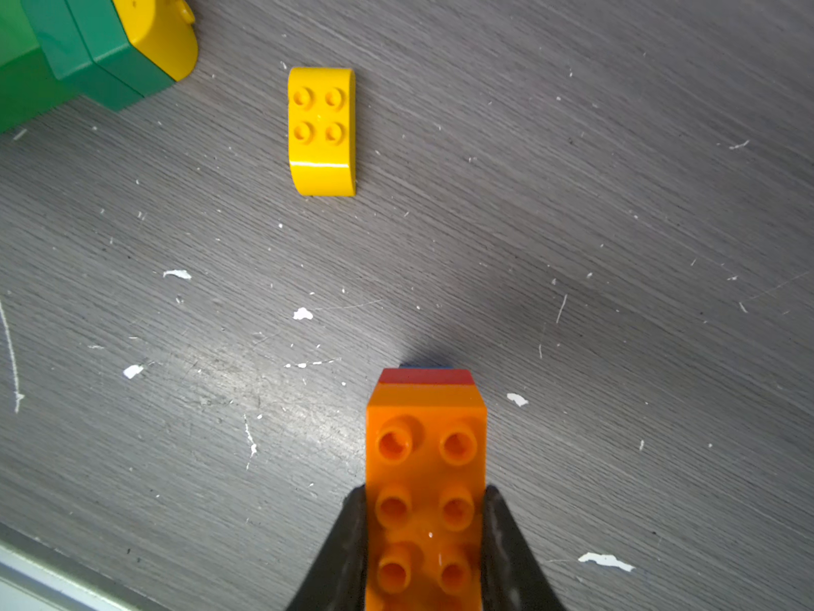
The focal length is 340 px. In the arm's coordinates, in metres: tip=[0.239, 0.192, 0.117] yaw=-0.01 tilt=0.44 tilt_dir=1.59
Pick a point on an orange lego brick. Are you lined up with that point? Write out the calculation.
Orange lego brick: pixel (427, 410)
Where the gripper would land: (430, 503)
Gap right in the image ≈ -0.001 m
Gap up in the image ≈ 0.027 m
Image right, in the arm's axes = (cos(yaw), sin(yaw)) = (cos(-0.01), sin(-0.01)) = (1.000, -0.010)
Image up, in the arm's axes = (-sin(yaw), cos(yaw)) = (0.010, 1.000)
Move = gap right × image right + gap up × image up = -0.001 × (1.000, -0.010) + 0.027 × (0.010, 1.000) = (-0.001, 0.027) m
New position = tip + move = (0.239, 0.192) + (-0.001, 0.027) = (0.238, 0.219) m
Length of the move = √((-0.001)² + 0.027²) = 0.027 m
Lined up (within 0.02 m)? 0.027 ≥ 0.02, so no
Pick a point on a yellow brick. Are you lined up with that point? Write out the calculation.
Yellow brick: pixel (321, 87)
Where the gripper would land: (430, 503)
Gap right in the image ≈ -0.059 m
Gap up in the image ≈ 0.152 m
Image right, in the arm's axes = (cos(yaw), sin(yaw)) = (cos(-0.01), sin(-0.01)) = (1.000, -0.010)
Image up, in the arm's axes = (-sin(yaw), cos(yaw)) = (0.010, 1.000)
Move = gap right × image right + gap up × image up = -0.059 × (1.000, -0.010) + 0.152 × (0.010, 1.000) = (-0.057, 0.153) m
New position = tip + move = (0.239, 0.192) + (-0.057, 0.153) = (0.182, 0.345) m
Length of the move = √((-0.057)² + 0.153²) = 0.163 m
Lined up (within 0.02 m)? 0.163 ≥ 0.02, so no
